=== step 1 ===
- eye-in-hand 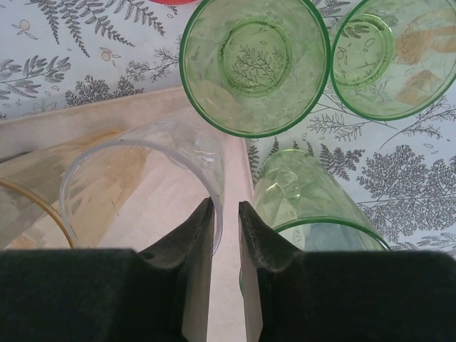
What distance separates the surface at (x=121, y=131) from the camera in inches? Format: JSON {"answer_in": 10.6}
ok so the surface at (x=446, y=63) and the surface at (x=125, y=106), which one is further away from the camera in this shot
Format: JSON {"answer": "surface at (x=125, y=106)"}
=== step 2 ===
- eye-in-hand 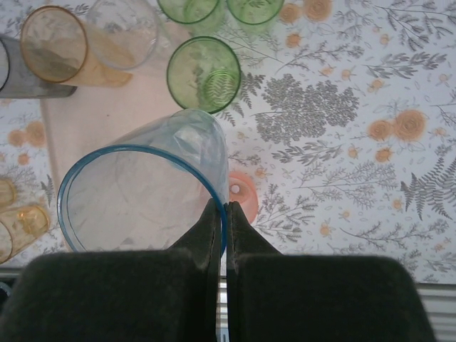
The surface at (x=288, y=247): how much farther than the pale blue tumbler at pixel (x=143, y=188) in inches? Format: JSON {"answer_in": 10.9}
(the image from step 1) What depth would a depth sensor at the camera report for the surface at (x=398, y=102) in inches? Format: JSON {"answer_in": 7.0}
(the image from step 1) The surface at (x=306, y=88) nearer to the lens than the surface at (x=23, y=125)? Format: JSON {"answer": true}
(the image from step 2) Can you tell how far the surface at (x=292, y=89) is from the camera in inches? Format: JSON {"answer_in": 16.8}
